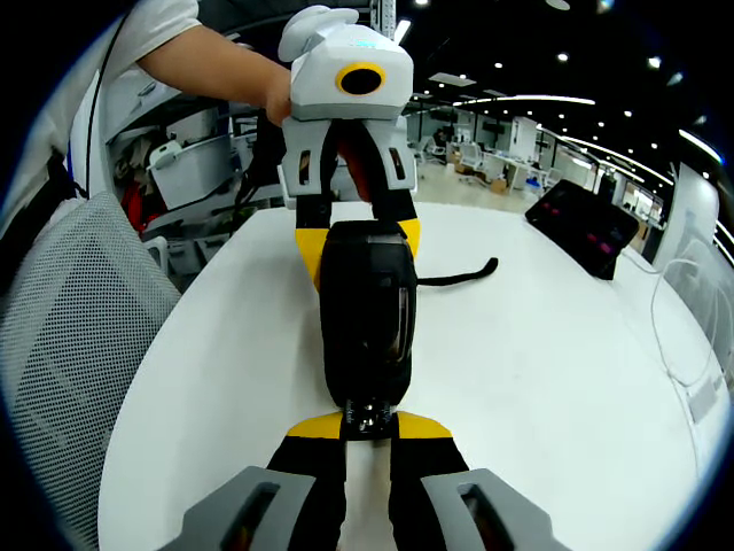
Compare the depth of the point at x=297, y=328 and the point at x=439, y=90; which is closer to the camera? the point at x=297, y=328
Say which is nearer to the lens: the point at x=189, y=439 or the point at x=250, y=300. the point at x=189, y=439
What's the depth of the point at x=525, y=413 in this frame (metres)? 0.120 meters
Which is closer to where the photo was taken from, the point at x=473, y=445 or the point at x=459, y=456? the point at x=459, y=456
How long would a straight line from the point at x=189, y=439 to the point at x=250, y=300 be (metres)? 0.137 meters
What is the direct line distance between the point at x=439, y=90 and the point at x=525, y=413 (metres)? 6.323 meters
